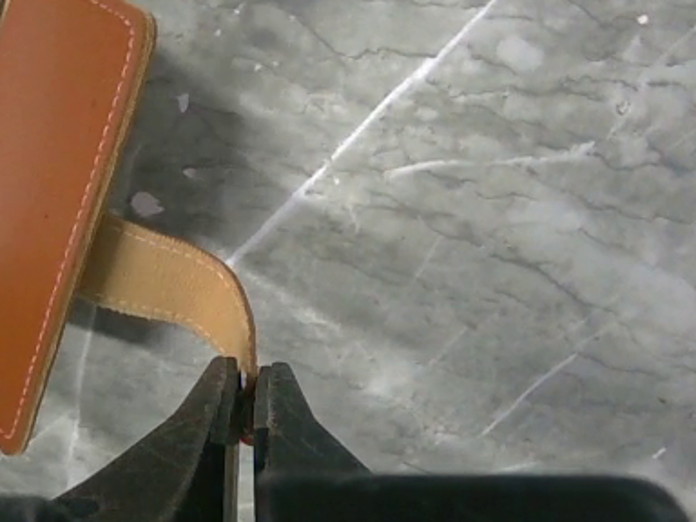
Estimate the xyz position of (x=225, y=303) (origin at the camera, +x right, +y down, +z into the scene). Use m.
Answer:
(-0.026, 0.009, 0.151)

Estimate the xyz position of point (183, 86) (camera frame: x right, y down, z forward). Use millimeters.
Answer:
(-41, -44, 177)

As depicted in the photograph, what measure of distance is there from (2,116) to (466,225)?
113 millimetres

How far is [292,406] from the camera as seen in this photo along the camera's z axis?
0.113 m

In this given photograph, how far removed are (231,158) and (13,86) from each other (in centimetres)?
5.4

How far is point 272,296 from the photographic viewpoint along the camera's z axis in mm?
186

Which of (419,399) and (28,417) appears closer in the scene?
(28,417)

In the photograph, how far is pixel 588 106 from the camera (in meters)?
0.165

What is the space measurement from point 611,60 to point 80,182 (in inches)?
4.56

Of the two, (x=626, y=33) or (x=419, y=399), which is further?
(x=419, y=399)

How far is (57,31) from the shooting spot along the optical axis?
14.6 cm

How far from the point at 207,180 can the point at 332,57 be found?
4.4 centimetres

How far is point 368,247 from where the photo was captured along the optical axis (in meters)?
0.179

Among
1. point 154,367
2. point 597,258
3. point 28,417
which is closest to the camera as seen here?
point 28,417

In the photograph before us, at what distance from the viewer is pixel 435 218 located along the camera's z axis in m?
0.176

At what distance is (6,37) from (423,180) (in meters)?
0.105

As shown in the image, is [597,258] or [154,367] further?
[154,367]

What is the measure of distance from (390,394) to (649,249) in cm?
7.1

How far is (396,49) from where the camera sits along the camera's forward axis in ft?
0.550

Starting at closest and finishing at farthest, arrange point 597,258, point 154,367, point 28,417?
point 28,417 < point 597,258 < point 154,367

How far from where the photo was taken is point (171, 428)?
0.102 m

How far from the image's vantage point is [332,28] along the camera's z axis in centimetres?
16.9

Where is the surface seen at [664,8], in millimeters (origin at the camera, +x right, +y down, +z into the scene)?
(66, -53, 158)
